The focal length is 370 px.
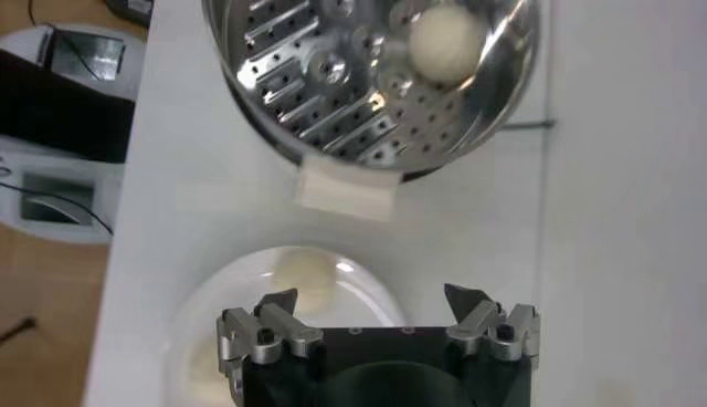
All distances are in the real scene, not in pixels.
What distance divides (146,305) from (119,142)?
2.116ft

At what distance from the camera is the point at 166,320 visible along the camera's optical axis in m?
0.458

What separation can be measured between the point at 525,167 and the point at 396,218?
219mm

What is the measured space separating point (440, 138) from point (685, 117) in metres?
0.523

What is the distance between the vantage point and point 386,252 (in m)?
0.510

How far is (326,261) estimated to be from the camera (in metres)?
0.477

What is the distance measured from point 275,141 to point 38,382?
1.257 m

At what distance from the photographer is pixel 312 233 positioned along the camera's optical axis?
496mm

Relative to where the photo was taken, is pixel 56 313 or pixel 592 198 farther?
pixel 56 313

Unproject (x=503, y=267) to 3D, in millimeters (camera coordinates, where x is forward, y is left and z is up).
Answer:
(535, -216, -83)

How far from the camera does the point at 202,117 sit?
48.7cm

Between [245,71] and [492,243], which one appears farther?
[492,243]

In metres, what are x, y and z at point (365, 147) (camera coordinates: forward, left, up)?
(0.369, -0.009, 0.063)

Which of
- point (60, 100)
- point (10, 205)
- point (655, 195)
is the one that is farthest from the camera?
point (10, 205)

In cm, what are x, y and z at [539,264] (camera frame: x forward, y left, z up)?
(54.2, -27.5, -8.1)

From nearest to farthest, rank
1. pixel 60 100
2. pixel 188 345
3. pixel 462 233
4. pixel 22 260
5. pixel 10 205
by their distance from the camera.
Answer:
1. pixel 188 345
2. pixel 462 233
3. pixel 60 100
4. pixel 10 205
5. pixel 22 260

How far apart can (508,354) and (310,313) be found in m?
0.367

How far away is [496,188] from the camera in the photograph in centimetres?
54.3

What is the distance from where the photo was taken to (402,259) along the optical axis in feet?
1.683

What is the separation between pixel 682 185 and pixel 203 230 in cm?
74.8

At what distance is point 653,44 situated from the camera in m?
0.608

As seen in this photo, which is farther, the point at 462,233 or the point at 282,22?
the point at 462,233

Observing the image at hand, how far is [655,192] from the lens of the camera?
0.584m
